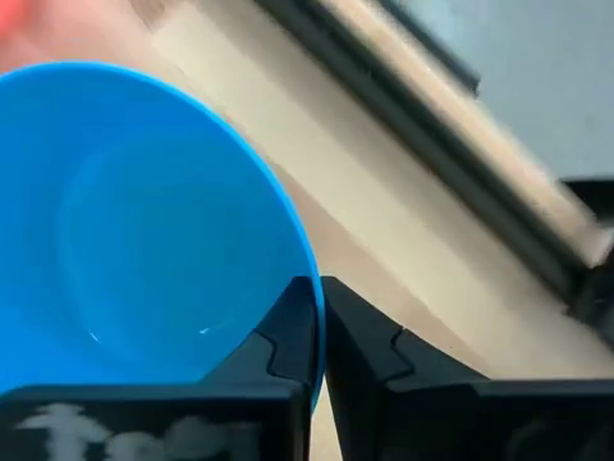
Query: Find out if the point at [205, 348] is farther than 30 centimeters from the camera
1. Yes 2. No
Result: 2.
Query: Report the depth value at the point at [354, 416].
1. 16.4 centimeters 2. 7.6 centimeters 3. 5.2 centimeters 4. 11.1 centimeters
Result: 2.
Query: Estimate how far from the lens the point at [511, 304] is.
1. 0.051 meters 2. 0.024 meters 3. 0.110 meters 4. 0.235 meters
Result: 4.
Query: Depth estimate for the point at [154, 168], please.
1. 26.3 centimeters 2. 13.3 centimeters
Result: 2.
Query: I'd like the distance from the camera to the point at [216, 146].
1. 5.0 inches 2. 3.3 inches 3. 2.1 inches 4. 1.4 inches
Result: 1.
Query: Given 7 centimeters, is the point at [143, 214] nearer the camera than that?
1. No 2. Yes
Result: 1.
